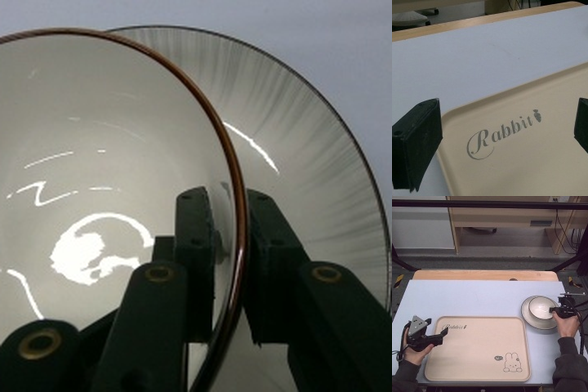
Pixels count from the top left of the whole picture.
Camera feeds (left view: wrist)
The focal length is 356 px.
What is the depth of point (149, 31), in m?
0.145
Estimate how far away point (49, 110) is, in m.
0.099
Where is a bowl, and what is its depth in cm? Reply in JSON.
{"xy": [9, 164], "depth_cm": 10.9}
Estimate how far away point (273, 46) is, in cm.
16.6
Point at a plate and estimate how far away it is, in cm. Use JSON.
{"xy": [301, 123], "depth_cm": 12.8}
